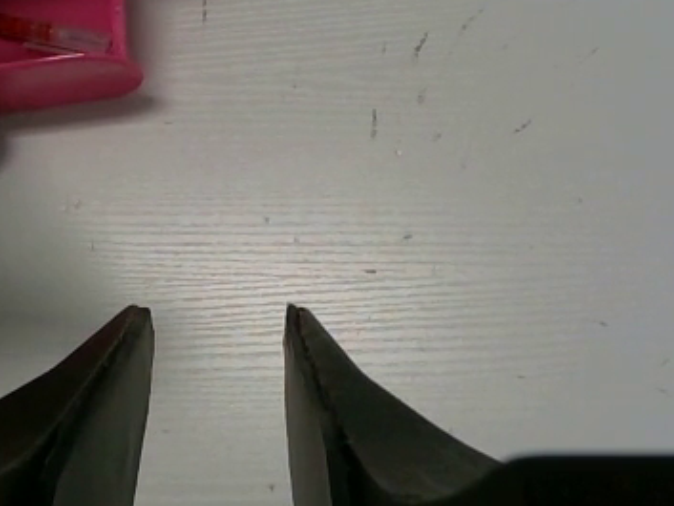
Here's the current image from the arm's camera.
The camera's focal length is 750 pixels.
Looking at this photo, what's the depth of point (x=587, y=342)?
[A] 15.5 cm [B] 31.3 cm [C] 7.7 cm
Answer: B
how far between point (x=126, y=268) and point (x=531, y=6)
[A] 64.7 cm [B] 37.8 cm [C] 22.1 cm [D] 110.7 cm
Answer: C
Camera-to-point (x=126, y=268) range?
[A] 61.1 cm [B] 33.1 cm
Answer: B
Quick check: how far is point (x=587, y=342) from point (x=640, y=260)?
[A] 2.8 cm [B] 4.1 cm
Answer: B
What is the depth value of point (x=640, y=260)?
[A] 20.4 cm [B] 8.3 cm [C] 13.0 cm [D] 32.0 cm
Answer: D
